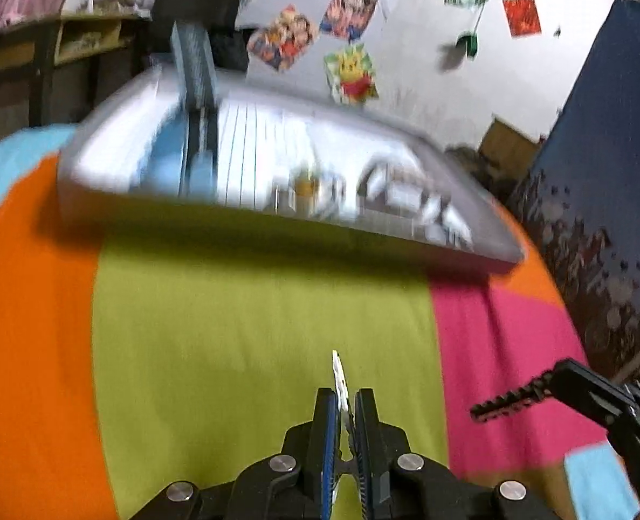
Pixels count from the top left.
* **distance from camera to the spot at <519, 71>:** 1884 millimeters.
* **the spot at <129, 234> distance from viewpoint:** 166 millimeters.
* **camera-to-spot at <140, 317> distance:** 153 millimeters.
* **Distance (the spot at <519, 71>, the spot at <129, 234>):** 2749 millimeters.
